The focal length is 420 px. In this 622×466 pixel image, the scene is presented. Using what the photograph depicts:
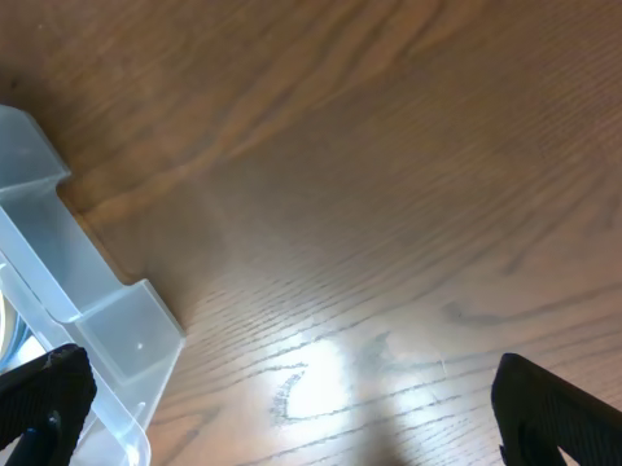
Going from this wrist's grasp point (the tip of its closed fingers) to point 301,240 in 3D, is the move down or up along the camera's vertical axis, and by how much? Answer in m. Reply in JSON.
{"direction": "up", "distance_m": 0.029}

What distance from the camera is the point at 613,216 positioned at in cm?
31.5

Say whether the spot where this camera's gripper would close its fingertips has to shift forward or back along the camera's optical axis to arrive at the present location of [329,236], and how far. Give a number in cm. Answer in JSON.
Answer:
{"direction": "forward", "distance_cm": 23.1}

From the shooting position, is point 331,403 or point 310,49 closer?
point 310,49

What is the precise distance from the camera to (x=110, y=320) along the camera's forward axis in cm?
28.1

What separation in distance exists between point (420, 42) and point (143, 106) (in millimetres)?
206

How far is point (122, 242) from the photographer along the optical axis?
0.333 metres

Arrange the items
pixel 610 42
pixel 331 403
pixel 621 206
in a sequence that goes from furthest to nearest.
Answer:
pixel 331 403 > pixel 621 206 > pixel 610 42

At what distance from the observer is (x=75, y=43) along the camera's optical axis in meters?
0.300

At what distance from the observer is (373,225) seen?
32.3 centimetres

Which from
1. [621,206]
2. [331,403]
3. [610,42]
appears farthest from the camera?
[331,403]

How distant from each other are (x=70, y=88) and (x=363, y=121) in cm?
22.3

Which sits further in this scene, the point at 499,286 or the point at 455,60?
the point at 499,286

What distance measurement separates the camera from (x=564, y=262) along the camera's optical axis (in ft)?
1.061

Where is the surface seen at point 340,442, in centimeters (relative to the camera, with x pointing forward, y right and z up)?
(36.5, 2.5, -18.1)

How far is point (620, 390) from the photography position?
34.4 centimetres

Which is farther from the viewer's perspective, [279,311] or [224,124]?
[279,311]

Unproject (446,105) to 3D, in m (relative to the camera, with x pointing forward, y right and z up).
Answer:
(0.302, 0.095, 0.090)

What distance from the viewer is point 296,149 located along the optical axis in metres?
0.312

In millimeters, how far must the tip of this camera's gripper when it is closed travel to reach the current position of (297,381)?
275

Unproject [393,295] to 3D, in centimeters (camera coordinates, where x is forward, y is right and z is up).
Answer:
(33.4, 6.4, -4.9)

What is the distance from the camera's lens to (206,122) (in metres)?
0.310

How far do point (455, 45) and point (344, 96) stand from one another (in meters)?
0.082

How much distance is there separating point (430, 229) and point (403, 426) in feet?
0.561

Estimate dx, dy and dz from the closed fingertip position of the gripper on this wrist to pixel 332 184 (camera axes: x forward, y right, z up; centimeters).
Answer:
(22.2, 2.1, 7.1)

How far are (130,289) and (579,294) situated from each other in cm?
34.6

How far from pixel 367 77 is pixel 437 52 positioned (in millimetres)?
50
